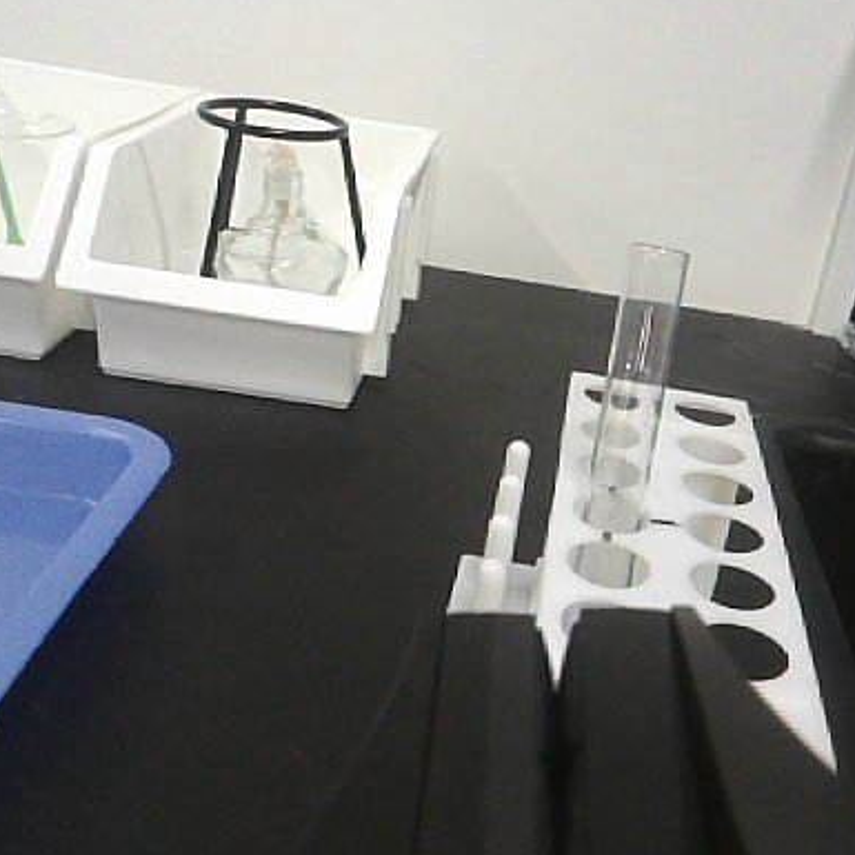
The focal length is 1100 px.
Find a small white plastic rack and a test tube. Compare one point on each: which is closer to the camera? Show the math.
Small white plastic rack: at (711, 551), depth ≈ 31.2 cm
Test tube: at (640, 347), depth ≈ 34.4 cm
Comparison: 31.2 < 34.4
Closer: small white plastic rack
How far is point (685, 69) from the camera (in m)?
0.765
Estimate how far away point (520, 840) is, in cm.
8.0
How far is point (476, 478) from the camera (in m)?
0.533
